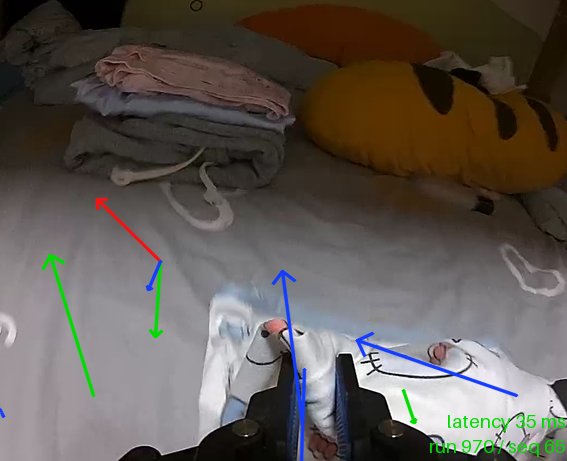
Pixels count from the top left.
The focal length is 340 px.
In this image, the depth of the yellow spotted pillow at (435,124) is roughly 50 centimetres.
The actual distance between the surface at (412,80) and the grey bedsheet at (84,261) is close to 53 centimetres.
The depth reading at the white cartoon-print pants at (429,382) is 12 centimetres.
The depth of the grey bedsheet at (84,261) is 26 centimetres.
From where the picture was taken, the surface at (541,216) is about 62 centimetres away.
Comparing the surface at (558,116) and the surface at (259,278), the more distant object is the surface at (558,116).
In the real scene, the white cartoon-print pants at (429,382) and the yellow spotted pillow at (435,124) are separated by 50 centimetres, point to point.
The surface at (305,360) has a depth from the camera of 11 centimetres.
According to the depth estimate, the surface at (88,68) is 58 centimetres from the camera.
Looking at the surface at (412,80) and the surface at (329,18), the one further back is the surface at (329,18).
